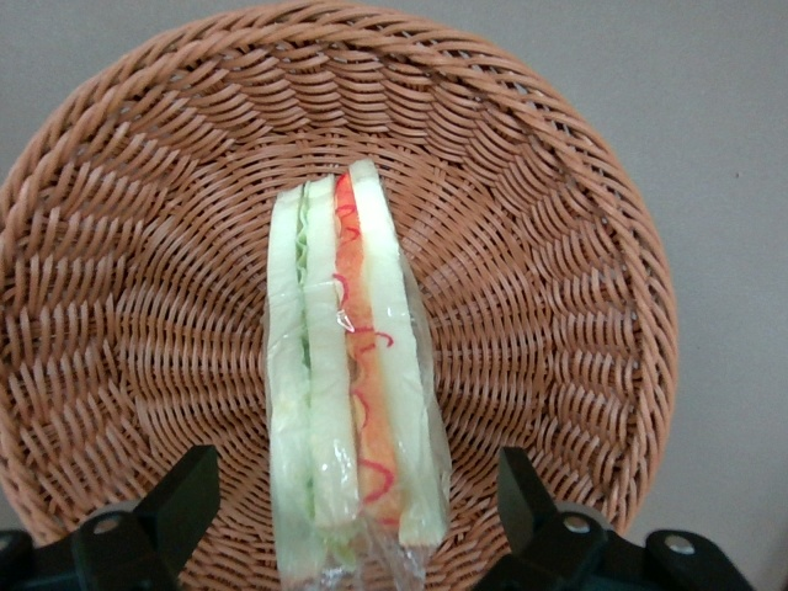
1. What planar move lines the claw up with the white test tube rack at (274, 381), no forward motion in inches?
No white test tube rack in this image
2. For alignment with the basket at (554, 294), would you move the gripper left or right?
Right
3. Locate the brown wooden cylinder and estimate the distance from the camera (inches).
No brown wooden cylinder visible
